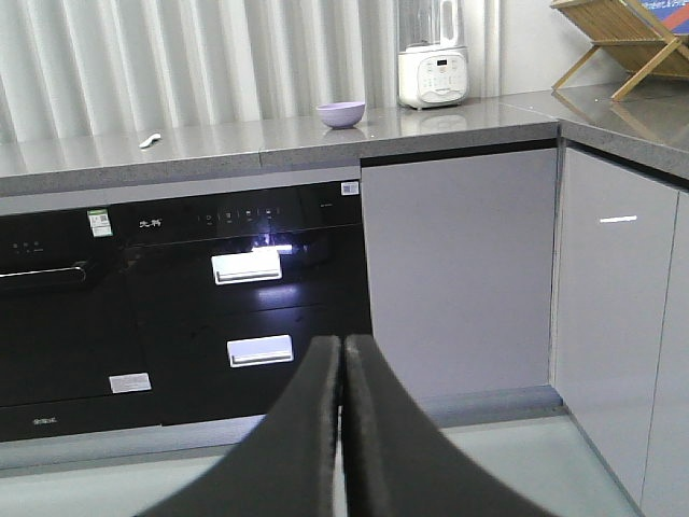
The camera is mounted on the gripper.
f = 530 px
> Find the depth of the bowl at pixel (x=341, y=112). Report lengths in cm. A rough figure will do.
138 cm
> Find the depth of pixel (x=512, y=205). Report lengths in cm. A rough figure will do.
130 cm
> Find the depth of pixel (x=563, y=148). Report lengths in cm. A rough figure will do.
123 cm
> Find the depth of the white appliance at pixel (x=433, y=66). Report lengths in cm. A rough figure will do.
158 cm
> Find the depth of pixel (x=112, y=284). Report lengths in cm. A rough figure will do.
132 cm
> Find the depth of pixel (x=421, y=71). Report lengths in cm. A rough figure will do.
159 cm
